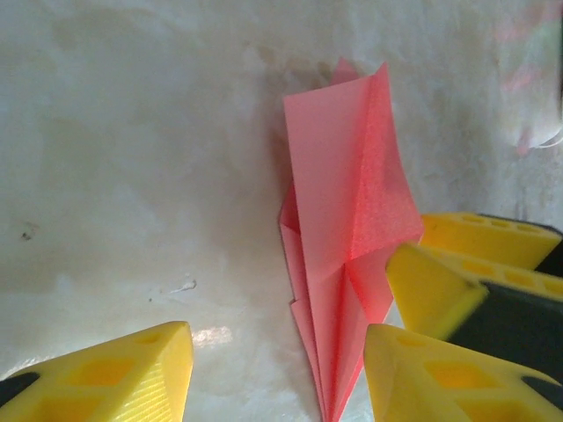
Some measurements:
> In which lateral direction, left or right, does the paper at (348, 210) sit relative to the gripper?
Right.
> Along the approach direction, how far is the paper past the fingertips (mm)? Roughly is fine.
93 millimeters.
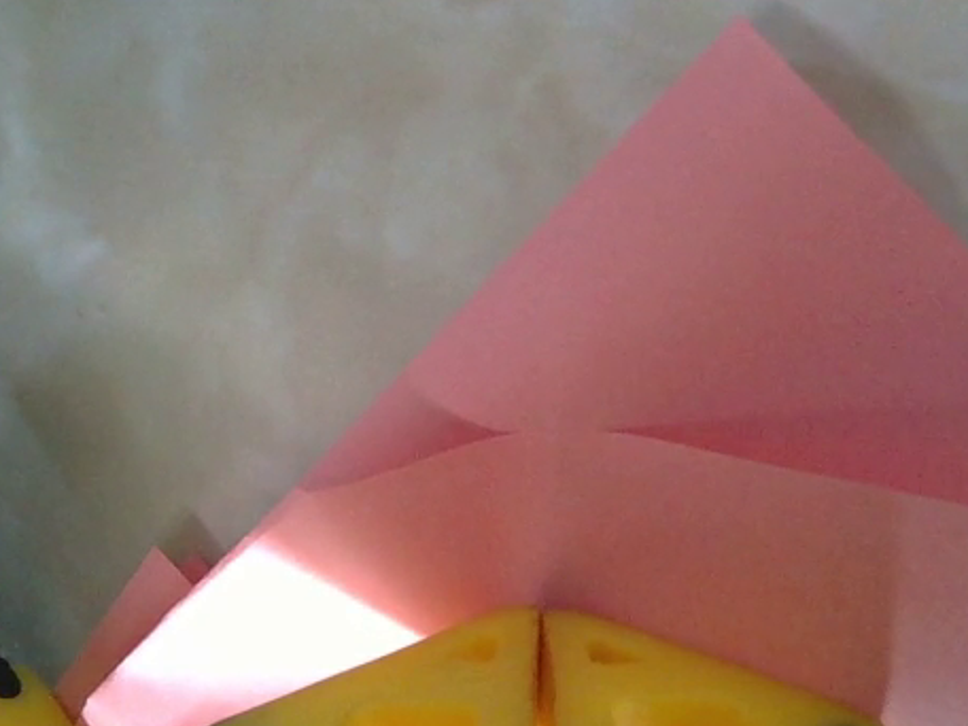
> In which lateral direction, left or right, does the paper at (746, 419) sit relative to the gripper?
Right.
